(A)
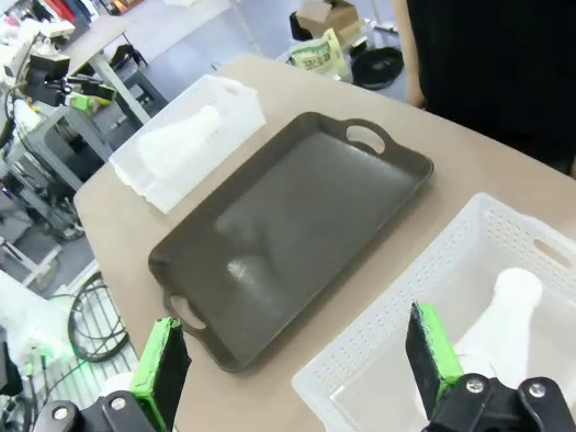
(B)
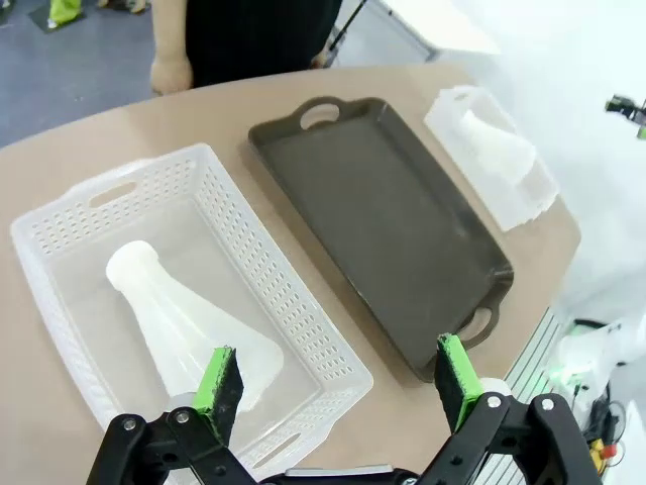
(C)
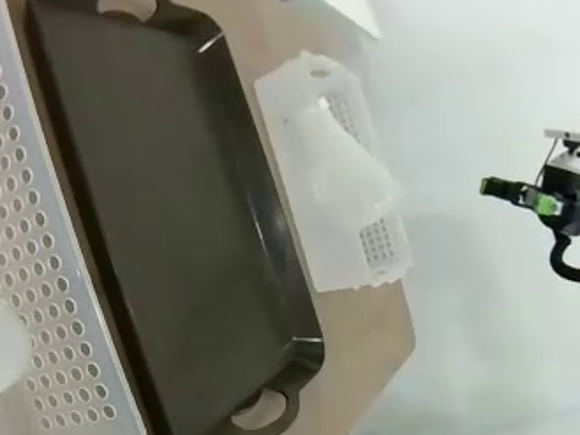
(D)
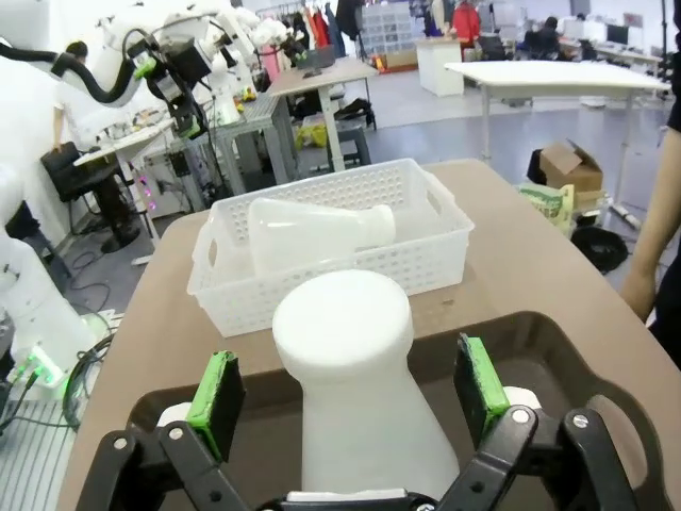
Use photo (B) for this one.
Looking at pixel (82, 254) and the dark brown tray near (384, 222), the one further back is the dark brown tray near (384, 222).
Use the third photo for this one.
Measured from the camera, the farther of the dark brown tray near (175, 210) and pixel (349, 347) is pixel (349, 347).
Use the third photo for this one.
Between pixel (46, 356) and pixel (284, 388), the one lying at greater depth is pixel (284, 388).
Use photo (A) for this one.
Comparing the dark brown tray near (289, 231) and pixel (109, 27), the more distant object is pixel (109, 27).
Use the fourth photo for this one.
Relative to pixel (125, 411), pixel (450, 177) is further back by 29.2 cm.
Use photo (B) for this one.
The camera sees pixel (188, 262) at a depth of 36.7 cm.
